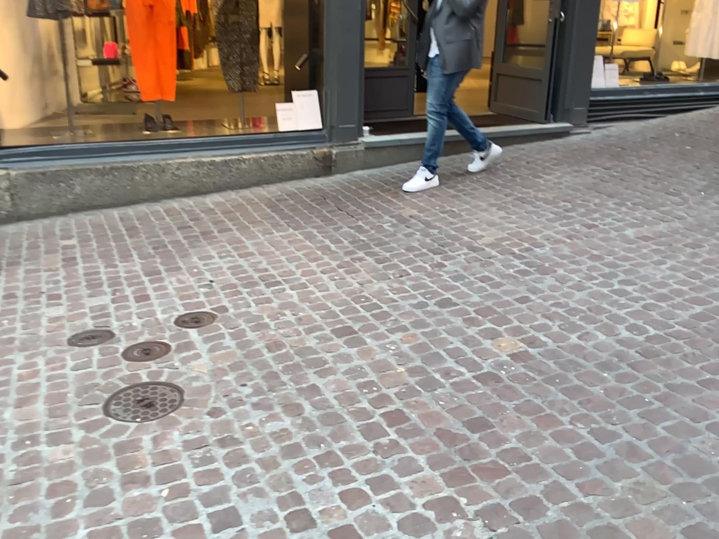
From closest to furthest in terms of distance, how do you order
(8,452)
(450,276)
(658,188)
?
(8,452), (450,276), (658,188)

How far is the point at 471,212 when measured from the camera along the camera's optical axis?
4.77 m

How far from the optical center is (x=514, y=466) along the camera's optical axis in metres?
2.29

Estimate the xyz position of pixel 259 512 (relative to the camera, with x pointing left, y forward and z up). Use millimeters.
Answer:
(283, 2113, -691)

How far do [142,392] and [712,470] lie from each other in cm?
193

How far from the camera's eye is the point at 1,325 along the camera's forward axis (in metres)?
3.44

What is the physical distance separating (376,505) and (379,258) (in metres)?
2.09

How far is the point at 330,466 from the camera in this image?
2.31 meters

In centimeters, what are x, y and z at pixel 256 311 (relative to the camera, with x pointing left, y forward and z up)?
(49, 350, -20)

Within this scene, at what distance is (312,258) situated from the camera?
4.14 meters

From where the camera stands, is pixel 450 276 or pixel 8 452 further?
pixel 450 276

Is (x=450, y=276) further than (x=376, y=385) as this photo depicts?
Yes

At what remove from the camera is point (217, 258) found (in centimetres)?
421

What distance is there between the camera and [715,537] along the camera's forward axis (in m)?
1.97

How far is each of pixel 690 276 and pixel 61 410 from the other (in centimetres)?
286

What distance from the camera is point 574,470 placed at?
226 centimetres

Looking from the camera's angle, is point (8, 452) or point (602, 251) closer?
point (8, 452)

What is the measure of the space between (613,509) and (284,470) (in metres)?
0.95

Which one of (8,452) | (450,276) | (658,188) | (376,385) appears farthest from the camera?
(658,188)

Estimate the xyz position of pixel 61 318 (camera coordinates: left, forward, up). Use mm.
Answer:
(1417, 3495, -234)

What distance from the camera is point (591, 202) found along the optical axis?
483 cm

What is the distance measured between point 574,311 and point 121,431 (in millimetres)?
1966

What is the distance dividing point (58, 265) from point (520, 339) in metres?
2.63
